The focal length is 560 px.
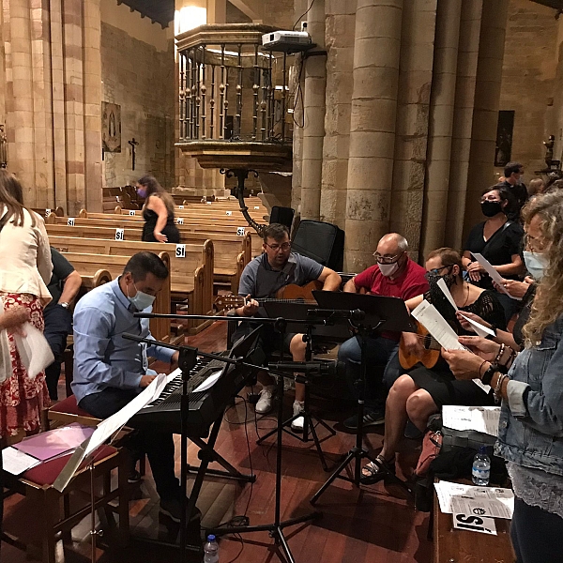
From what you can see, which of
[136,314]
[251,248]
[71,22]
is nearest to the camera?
[136,314]

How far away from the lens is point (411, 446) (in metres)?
3.87

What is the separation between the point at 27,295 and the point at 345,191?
3.28 m

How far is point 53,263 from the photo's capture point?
4.10 meters

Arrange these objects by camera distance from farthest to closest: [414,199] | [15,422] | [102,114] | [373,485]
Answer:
[102,114], [414,199], [373,485], [15,422]

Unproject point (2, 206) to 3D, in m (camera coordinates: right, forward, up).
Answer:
(-1.34, 2.70, 0.36)

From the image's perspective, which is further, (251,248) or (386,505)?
(251,248)

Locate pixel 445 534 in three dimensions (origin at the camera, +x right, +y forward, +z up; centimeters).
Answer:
(65, 225, -101)

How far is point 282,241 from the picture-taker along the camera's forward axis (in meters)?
4.27

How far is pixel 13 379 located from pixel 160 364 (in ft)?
8.38

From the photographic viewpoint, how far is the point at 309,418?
3750mm

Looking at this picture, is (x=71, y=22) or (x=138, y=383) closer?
(x=138, y=383)

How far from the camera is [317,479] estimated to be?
3.43m

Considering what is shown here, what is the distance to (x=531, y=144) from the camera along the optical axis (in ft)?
41.0

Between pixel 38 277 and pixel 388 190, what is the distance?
10.4 feet

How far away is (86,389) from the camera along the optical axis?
9.48 feet

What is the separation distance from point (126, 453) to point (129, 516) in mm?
463

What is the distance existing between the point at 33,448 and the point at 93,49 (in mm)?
10505

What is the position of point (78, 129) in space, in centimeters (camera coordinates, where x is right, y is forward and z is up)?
(-401, 1112, 299)

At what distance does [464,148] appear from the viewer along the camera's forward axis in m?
5.15

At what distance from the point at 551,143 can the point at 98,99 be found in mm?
8950

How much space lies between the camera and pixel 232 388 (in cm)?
285

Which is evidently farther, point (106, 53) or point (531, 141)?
point (106, 53)
